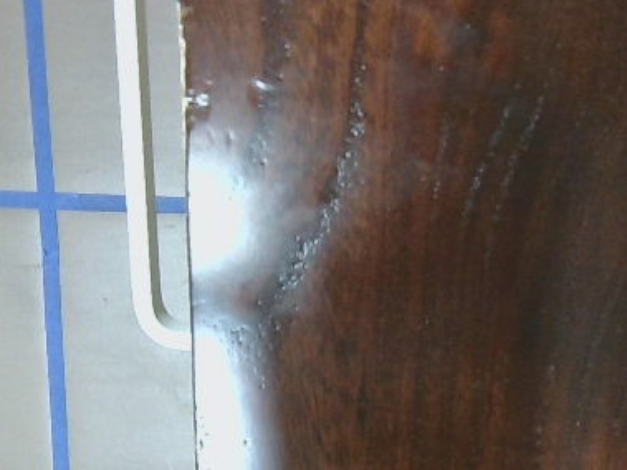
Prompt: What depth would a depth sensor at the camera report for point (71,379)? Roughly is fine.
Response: 49 centimeters from the camera.

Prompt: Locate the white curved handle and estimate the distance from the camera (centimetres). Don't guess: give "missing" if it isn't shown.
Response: (143,124), 29 centimeters

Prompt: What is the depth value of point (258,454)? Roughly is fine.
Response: That's 25 centimeters.

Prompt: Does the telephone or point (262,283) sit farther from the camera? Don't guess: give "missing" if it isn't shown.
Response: missing

